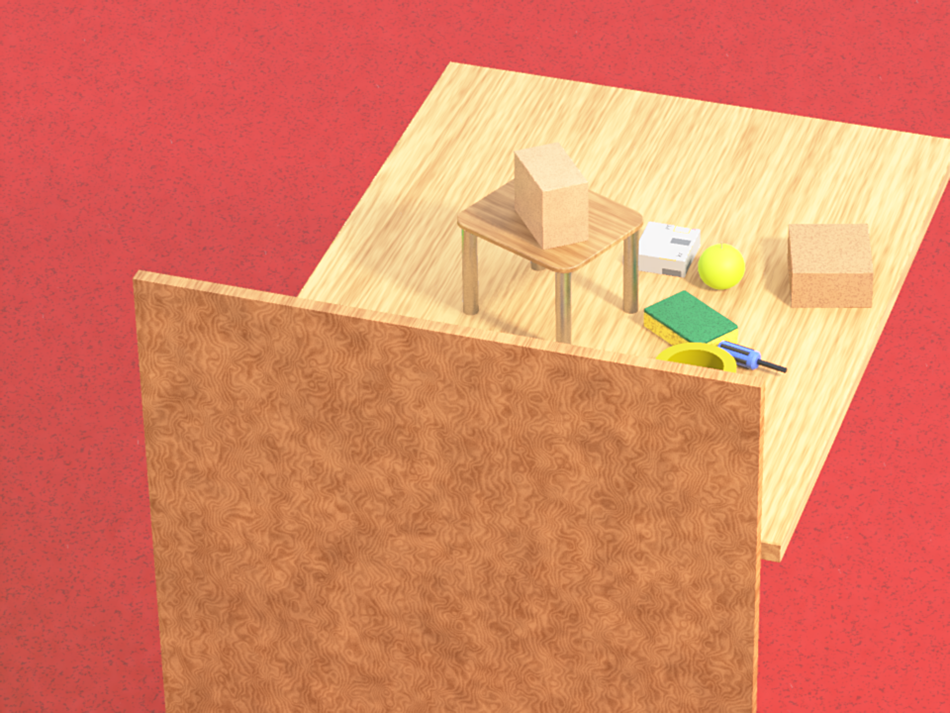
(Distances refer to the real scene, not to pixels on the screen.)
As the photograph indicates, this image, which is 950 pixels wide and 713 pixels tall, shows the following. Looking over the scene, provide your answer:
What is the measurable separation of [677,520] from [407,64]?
2.984 m

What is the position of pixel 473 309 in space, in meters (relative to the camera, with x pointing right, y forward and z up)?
(-0.002, 5.585, 0.063)

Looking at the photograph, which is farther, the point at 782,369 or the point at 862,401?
the point at 862,401

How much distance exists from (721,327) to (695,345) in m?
0.080

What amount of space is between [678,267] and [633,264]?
0.408 ft

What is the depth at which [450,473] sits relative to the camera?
5.057m

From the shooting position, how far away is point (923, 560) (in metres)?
6.561

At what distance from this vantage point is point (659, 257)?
5.649m

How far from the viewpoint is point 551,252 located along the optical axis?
5445mm

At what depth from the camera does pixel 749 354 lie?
5460mm

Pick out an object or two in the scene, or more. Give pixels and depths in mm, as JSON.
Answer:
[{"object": "screwdriver", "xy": [748, 356], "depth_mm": 5459}]

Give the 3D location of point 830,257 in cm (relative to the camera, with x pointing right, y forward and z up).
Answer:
(47.8, 558.6, 13.2)

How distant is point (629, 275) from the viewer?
5.552m

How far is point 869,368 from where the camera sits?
699.9 centimetres

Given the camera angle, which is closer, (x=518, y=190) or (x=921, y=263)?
(x=518, y=190)

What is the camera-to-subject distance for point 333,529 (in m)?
5.166

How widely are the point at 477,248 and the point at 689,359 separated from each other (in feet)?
1.084

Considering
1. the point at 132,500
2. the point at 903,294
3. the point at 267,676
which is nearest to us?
the point at 267,676
